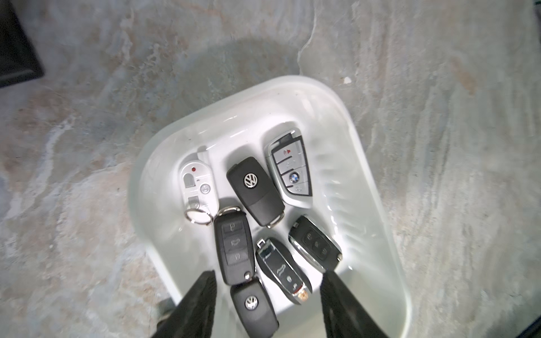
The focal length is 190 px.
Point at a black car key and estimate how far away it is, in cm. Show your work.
Pixel: (254, 188)
Opposite edges: (237, 163), (277, 222)
Span in the image = √((277 - 237)² + (222 - 163)²) = 71 px
Actual span ≈ 6.6 cm
Depth = focal length × actual span / span in the image = 190 × 6.6 / 71 = 17.7 cm
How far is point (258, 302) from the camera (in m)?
0.181
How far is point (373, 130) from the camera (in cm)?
20.9
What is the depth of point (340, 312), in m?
0.070
